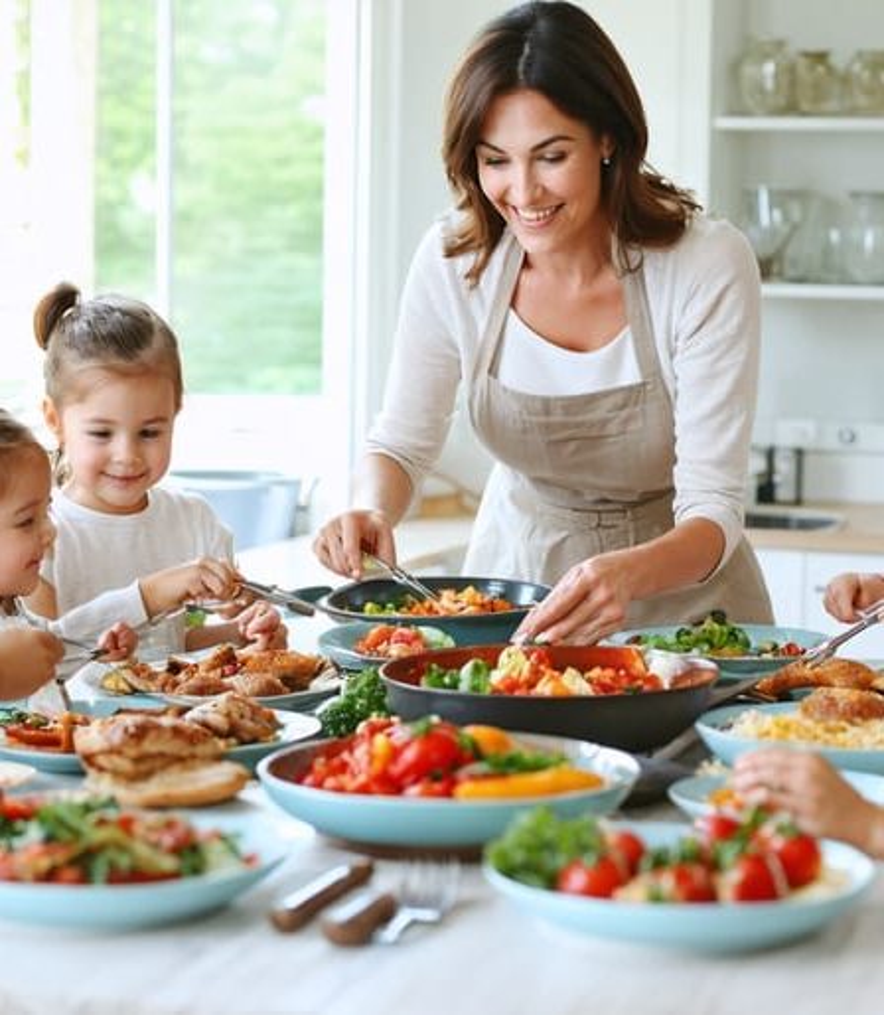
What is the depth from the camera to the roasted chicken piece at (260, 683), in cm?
230.5
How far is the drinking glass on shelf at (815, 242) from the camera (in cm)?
493.0
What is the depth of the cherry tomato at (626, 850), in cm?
153.3
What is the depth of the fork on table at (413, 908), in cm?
162.7
